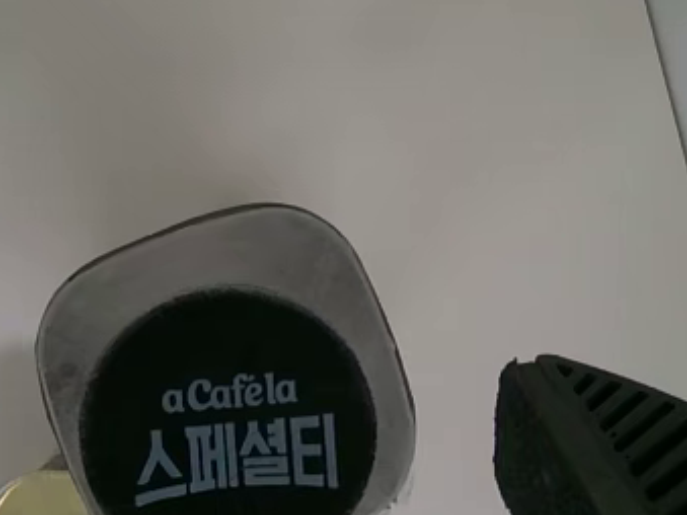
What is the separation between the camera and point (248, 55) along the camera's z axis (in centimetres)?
27.0

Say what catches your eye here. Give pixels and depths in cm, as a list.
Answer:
- cap [225,432]: 10.0 cm

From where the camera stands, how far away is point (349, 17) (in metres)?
0.275

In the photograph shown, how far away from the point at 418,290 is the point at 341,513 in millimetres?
175

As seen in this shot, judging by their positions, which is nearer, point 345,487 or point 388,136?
point 345,487

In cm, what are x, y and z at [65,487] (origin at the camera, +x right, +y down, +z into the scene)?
(-7.5, 6.2, 20.6)

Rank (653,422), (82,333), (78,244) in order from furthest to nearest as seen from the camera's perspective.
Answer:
(78,244) > (82,333) > (653,422)

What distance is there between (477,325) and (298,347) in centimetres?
18.1

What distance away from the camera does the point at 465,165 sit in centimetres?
27.8

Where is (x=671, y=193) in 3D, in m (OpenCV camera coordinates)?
(0.114, -0.022, 0.289)

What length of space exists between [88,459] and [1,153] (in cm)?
18.6

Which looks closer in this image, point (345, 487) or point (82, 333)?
point (345, 487)

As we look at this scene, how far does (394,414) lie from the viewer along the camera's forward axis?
0.143 m

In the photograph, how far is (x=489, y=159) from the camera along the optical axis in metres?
0.280

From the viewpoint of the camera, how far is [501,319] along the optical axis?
0.909 feet

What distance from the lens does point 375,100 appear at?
27.5cm

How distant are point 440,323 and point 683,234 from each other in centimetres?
9.2

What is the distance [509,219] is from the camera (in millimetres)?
279
